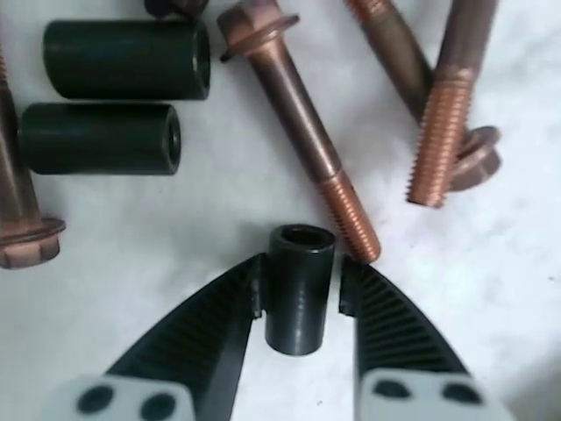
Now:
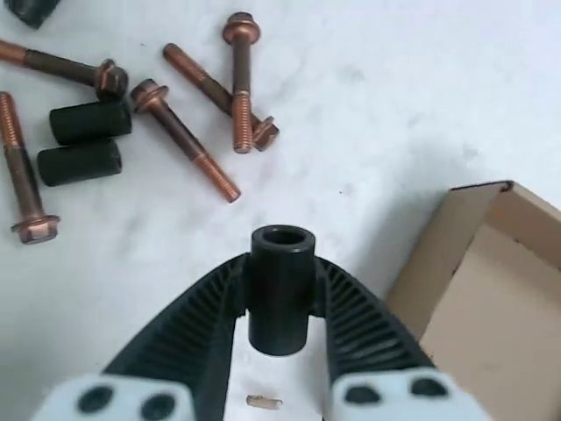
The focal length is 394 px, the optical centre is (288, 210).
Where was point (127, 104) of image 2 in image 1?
[207, 35]
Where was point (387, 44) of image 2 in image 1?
out of view
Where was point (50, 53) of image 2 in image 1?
out of view
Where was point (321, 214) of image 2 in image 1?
[502, 304]
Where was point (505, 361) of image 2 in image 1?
out of view
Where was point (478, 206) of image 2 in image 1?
out of view
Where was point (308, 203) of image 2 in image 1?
[487, 282]
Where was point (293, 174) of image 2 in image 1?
[481, 227]
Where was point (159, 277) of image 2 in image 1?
hidden
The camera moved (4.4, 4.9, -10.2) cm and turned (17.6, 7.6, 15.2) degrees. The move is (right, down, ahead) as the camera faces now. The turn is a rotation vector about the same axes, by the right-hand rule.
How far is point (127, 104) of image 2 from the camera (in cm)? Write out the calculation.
Match in image 1: (207, 35)
Lens distortion: small
Without the rotation = (207, 35) rotated by (-17.6, -7.6, -15.2) degrees = (133, 193)
Disparity in y = 193 − 104 = 89 px
Pixels from centre = 193 − 210 = -17 px
Depth = (focal length × move down − pixels from centre × move ahead) ÷ disparity = (394 × 4.9 − (-17) × (-10.2)) ÷ 89 = (1930.6 − 173.4) ÷ 89 = 1757.2 ÷ 89 = 19.7 cm
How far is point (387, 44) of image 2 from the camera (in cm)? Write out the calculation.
Match in image 1: out of view, so can't triangulate
Estimated depth ≈ 23.9 cm
